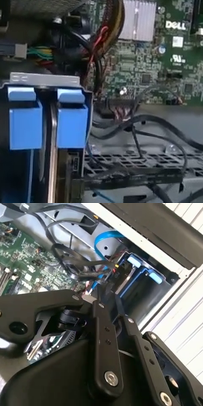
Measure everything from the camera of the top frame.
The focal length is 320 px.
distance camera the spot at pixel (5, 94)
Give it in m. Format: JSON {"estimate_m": 0.191}
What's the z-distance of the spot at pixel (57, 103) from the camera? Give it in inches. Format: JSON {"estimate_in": 8.0}
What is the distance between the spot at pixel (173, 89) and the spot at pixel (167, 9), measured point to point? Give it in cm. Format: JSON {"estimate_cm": 9.0}
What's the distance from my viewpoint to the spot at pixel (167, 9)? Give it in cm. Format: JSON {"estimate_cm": 36.5}
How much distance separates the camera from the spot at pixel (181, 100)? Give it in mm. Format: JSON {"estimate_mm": 370}
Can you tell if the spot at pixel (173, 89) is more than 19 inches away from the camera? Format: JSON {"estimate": false}
